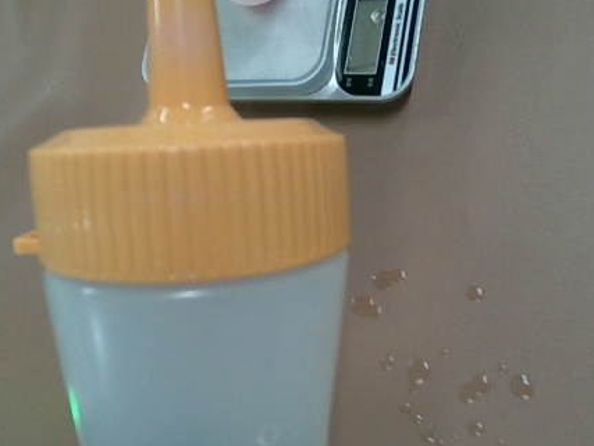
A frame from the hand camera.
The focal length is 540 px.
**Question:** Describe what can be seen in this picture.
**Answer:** A translucent squeeze bottle with an orange cap is in front of an electronic scale on a brownish surface dotted with drops of liquid.

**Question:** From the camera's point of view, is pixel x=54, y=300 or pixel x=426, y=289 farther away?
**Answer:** pixel x=426, y=289

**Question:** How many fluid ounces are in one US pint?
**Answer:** 16 fluid ounces

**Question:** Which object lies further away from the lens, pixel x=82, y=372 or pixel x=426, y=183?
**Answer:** pixel x=426, y=183

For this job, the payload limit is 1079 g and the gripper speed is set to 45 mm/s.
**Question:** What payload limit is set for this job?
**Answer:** The payload limit is 1079 g.

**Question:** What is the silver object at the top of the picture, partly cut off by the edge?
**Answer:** An electronic scale

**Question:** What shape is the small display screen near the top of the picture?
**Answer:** The display screen is rectangular.

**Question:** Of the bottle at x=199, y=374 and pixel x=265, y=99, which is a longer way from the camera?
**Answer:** pixel x=265, y=99

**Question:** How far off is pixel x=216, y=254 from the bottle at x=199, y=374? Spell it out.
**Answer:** two centimetres

